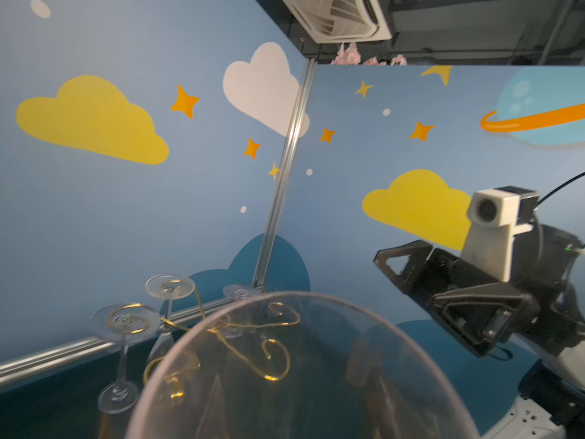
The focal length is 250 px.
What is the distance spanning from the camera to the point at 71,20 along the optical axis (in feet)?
1.367

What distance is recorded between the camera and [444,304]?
0.229 m

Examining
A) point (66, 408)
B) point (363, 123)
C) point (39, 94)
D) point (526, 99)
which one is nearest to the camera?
point (39, 94)

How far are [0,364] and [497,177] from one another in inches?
44.91

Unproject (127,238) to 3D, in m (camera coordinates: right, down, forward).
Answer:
(-0.390, 0.044, 0.575)

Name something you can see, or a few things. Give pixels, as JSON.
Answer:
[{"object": "white ceiling vent", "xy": [340, 18]}]

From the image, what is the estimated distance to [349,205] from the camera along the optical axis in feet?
2.702

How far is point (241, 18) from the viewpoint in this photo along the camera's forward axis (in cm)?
64.6

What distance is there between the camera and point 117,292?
59.3 centimetres

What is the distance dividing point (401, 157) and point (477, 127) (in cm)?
18.6

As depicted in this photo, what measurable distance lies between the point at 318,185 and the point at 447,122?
0.404 m

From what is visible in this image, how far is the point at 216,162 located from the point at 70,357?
53.9cm

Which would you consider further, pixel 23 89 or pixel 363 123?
pixel 363 123

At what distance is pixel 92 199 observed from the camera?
1.644 feet

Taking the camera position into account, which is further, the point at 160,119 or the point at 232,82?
the point at 232,82

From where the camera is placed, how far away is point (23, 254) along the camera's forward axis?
0.441 meters

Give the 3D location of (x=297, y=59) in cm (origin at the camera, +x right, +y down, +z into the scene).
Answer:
(1.4, -47.9, 83.2)

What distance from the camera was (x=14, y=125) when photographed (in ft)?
1.300
